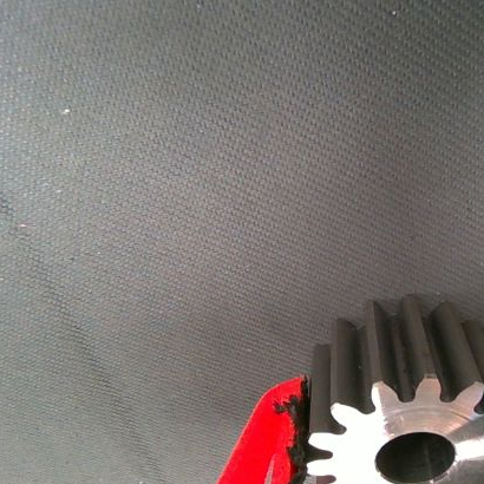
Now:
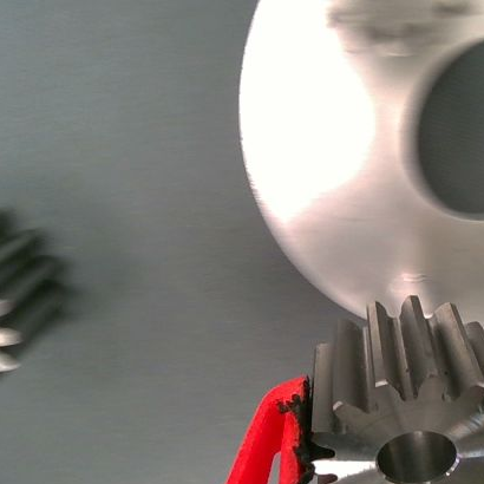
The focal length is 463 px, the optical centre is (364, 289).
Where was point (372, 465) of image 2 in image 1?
moved
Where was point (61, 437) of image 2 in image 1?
[332, 187]
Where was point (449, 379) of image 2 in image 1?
on the gripper
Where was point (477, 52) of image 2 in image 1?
out of view
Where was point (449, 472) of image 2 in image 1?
on the gripper
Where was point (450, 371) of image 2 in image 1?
on the gripper
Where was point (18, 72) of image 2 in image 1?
out of view
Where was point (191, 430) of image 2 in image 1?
out of view
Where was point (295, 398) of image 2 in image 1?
on the gripper
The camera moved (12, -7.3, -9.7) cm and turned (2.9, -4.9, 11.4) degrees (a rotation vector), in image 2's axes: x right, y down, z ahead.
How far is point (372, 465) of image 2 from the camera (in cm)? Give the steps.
Match in image 1: it moved, so can't triangulate
Depth ≈ 8.5 cm
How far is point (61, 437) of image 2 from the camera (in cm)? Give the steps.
Match in image 1: (332, 187)
Lens distortion: small
With the camera's turn undone = (332, 187) rotated by (-2.9, 4.9, -11.4) degrees = (355, 216)
Disparity in x = 355 - 61 = 294 px
Pixels from centre = 355 - 364 = -9 px
Depth = (focal length * move right - pixels from centre * move ahead) / disparity = (463 * 12 - (-9) * (-9.7)) / 294 = (5556 - 87.3) / 294 = 5468.7 / 294 = 18.6 cm
